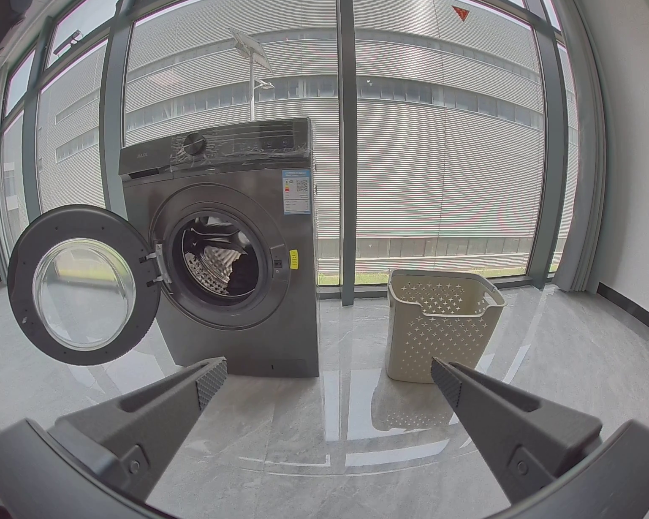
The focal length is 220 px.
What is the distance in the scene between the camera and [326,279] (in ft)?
4.217

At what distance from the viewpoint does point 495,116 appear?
92.8 cm

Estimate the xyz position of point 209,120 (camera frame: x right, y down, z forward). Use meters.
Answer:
(-0.642, -0.769, 0.998)

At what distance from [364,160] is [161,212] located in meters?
0.908

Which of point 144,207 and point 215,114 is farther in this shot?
point 215,114

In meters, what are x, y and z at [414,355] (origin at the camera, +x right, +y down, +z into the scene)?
(0.294, 0.319, 0.665)

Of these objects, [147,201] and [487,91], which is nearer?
[147,201]

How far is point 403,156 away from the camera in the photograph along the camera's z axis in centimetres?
102.3

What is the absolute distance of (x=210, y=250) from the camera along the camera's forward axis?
0.631 m

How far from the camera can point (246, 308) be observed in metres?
0.642

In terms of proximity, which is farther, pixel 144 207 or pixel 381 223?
pixel 381 223

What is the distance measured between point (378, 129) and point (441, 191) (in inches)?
19.12

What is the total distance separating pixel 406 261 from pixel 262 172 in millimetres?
1024

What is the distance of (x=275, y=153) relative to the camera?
1.550 feet

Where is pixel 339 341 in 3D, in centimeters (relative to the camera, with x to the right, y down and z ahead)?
(6.6, 36.6, 95.0)

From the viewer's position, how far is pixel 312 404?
2.139 feet

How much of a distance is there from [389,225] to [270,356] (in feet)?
2.869

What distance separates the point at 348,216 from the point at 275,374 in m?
0.760

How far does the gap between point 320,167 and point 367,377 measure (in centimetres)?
97.9

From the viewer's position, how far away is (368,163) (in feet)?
3.400

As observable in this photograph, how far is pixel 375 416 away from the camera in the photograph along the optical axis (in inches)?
23.63
